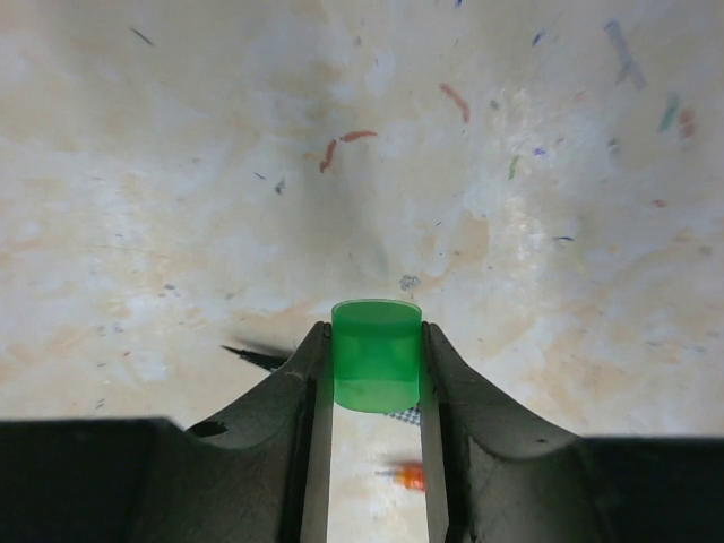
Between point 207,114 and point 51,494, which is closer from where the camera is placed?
point 51,494

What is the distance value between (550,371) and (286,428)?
15.3cm

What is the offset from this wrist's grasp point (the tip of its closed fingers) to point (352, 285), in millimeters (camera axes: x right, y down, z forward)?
(-8, -14, 34)

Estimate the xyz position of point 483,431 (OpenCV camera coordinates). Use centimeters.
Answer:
(1.7, 2.3, 6.9)

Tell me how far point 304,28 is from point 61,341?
0.490ft

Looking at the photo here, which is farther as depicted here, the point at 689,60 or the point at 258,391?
the point at 689,60

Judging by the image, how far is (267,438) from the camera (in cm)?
6.4

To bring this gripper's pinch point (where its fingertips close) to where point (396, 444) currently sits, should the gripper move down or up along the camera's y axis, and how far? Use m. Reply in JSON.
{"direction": "down", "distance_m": 0.055}

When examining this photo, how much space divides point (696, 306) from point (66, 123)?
0.777 feet

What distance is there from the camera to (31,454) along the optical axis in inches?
1.32

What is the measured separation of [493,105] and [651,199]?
0.07m

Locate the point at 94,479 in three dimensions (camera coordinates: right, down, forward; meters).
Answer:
(-0.018, 0.014, 0.032)

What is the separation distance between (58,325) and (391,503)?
6.31 inches

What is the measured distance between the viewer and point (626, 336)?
19.0 centimetres

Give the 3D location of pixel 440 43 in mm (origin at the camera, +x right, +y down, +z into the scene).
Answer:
(25, -71, 152)

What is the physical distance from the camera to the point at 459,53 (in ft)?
0.50

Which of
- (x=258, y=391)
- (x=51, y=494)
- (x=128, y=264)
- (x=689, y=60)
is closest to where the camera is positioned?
(x=51, y=494)

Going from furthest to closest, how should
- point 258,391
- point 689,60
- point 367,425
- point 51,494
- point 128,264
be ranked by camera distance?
point 367,425 > point 128,264 > point 689,60 > point 258,391 > point 51,494

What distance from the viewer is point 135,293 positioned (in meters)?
0.19

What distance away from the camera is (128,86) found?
15.8cm

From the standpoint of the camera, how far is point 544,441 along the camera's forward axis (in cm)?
6.3

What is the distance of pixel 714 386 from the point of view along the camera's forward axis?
0.649 ft

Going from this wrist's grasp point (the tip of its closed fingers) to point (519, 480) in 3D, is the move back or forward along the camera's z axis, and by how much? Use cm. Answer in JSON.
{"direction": "back", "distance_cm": 10.3}

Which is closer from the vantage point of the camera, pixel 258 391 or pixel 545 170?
pixel 258 391

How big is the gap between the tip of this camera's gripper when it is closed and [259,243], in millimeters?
58

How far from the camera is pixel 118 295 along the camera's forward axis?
18.6 cm

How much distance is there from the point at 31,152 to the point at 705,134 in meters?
0.23
